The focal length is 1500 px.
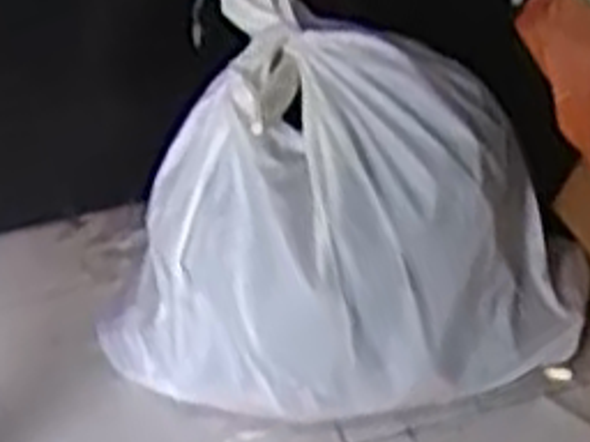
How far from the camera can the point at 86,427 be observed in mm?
1654

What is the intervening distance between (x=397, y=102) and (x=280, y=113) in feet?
0.370

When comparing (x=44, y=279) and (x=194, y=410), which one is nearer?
(x=194, y=410)

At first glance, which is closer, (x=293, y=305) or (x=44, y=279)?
(x=293, y=305)

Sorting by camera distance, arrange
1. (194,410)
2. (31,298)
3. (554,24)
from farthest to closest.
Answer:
(31,298) > (194,410) > (554,24)

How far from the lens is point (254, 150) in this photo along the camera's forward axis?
142.3 cm

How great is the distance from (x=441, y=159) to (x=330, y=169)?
0.107 meters

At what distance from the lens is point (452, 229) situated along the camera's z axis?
1.425m

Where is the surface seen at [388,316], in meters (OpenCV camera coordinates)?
(0.090, 0.092, 1.445)

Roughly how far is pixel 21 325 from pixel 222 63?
45.3cm

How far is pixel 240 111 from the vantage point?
142.1 centimetres

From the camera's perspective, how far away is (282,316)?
146.2 centimetres

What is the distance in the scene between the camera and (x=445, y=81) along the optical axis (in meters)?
1.477

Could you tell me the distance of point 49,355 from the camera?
5.755 feet

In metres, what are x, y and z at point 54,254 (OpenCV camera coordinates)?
(-0.297, 0.041, 1.858)

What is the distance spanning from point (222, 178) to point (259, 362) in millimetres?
189

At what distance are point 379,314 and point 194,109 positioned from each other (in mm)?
284

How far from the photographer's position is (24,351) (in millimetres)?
1751

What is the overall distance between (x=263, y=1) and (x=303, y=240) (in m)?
0.273

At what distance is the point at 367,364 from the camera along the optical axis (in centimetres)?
146.5

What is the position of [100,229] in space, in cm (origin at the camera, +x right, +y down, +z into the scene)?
(-24.1, 1.0, 186.3)

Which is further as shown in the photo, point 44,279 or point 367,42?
point 44,279

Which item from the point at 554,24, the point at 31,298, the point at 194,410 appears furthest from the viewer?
the point at 31,298
